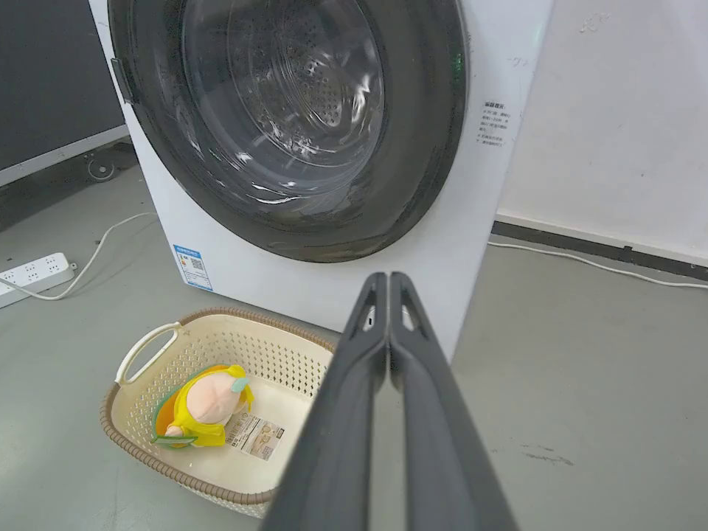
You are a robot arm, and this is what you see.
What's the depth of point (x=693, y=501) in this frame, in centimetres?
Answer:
It's 49.4 centimetres away.
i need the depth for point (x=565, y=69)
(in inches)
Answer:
The depth is 29.8 inches.
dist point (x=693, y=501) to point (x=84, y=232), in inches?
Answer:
The distance is about 58.0 inches.
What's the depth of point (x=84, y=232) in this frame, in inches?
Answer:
It's 41.8 inches away.
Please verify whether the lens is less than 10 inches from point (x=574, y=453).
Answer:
No
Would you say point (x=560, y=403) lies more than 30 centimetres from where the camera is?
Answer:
Yes
